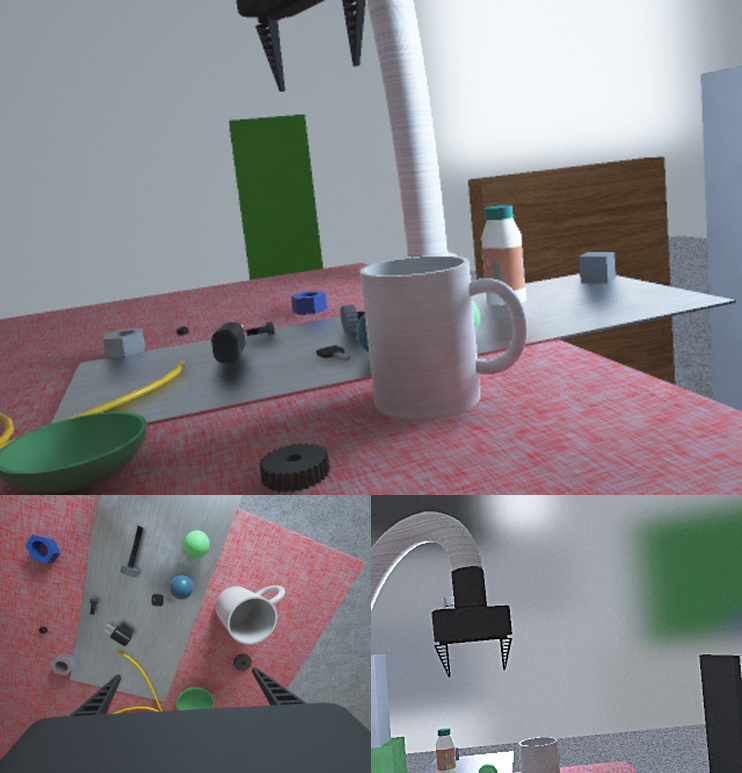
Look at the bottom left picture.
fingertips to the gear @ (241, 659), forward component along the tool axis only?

239 millimeters.

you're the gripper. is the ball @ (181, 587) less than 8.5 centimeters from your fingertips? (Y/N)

N.

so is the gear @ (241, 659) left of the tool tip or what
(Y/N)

N.

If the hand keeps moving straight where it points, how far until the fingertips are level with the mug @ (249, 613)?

247 millimeters.

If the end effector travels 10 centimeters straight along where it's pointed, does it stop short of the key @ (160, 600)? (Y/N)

Y.

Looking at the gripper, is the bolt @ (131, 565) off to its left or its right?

Left.

